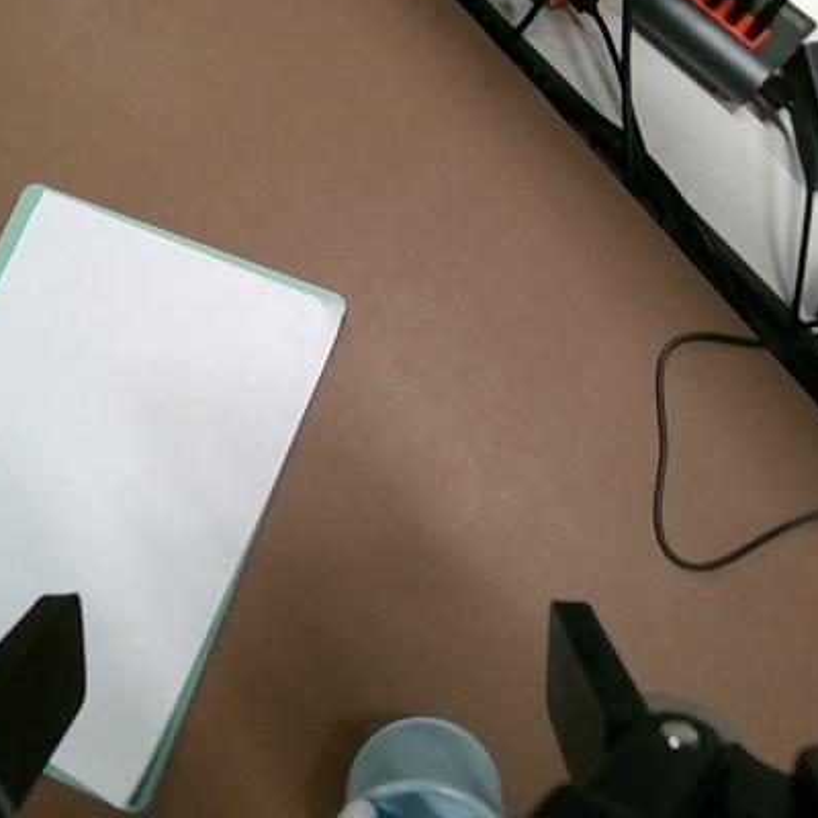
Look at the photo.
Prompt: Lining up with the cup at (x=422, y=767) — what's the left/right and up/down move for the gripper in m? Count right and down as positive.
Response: (+0.034, +0.158)

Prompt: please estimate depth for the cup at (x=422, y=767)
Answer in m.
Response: 0.354

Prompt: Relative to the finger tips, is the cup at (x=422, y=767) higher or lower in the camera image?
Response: lower

